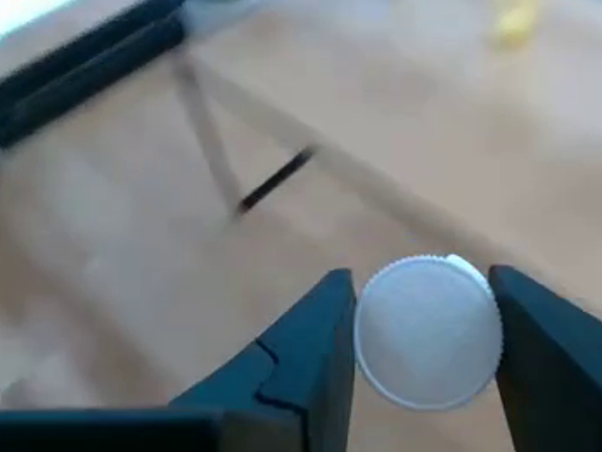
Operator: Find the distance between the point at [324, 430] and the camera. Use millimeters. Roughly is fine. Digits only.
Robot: 75
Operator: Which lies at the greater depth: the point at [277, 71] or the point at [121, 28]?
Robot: point at [121, 28]
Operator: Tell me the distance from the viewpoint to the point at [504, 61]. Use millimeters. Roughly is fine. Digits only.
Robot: 282
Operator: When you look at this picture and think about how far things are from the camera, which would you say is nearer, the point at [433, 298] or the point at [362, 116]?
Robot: point at [433, 298]
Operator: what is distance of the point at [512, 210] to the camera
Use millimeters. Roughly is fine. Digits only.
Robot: 230
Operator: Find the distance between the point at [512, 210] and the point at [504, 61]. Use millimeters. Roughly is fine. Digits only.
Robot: 97
